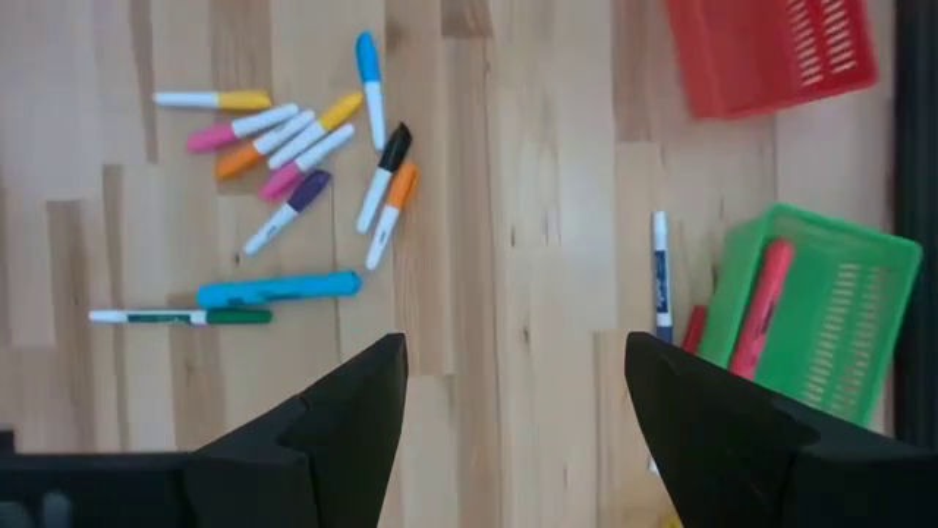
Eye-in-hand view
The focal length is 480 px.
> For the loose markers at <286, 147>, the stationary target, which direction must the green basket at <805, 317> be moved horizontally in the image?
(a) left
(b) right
(a)
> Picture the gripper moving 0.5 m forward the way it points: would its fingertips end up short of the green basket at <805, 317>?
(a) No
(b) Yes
(a)
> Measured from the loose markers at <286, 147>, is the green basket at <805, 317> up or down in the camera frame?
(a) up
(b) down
(b)
